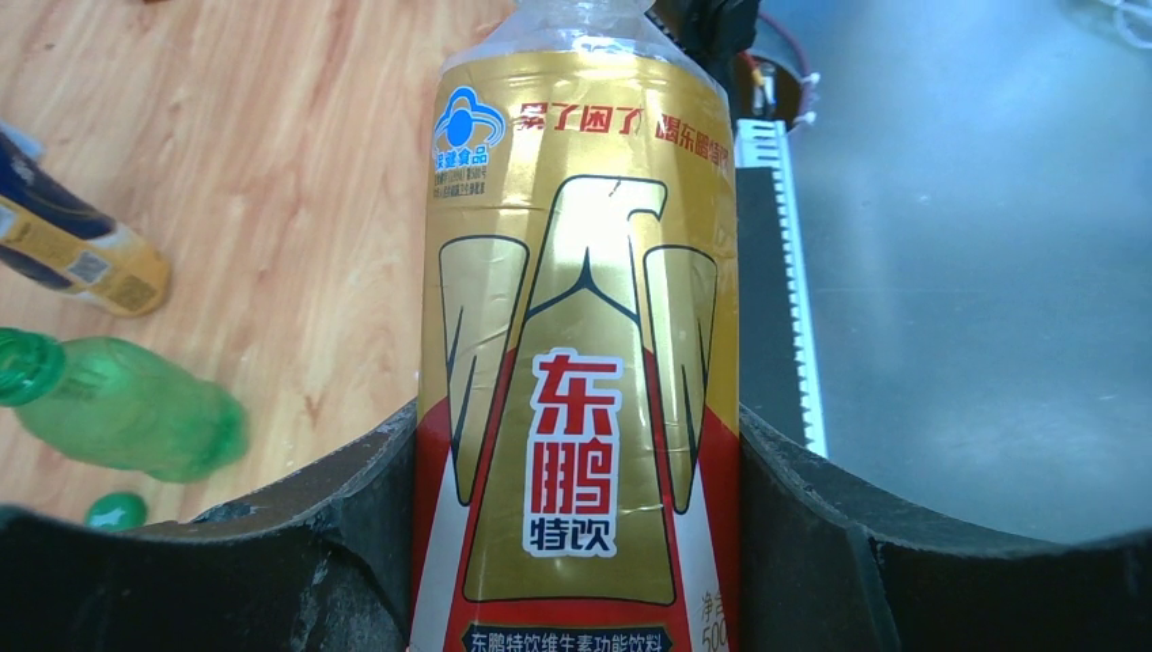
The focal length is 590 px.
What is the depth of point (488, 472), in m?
0.092
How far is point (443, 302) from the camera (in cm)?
9.9
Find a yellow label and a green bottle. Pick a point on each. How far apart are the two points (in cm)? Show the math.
Yellow label: pixel (582, 251), depth ≈ 9.3 cm
Green bottle: pixel (117, 408), depth ≈ 26.7 cm
Gap in the image plane ≈ 22.0 cm
Depth gap = 26.7 - 9.3 = 17.4 cm
Distance = √(gap in the image plane² + depth gap²) = √(22.0² + 17.4²) = 28.0 cm
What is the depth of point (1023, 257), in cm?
44.7
